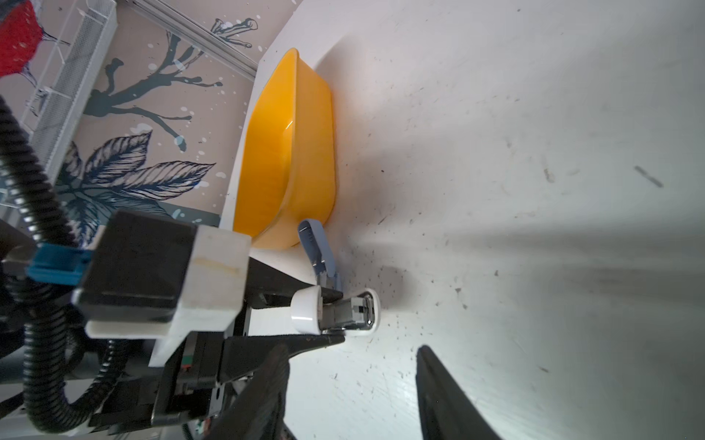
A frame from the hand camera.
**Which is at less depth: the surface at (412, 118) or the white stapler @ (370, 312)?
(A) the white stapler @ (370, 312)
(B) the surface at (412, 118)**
A

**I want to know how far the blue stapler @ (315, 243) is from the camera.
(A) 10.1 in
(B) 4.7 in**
A

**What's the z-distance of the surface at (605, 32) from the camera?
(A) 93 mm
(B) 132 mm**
B

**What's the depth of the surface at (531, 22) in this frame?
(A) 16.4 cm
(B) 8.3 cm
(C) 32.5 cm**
A

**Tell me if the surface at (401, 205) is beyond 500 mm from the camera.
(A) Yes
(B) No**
B

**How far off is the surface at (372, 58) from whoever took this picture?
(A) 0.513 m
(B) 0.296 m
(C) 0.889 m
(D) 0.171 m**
B

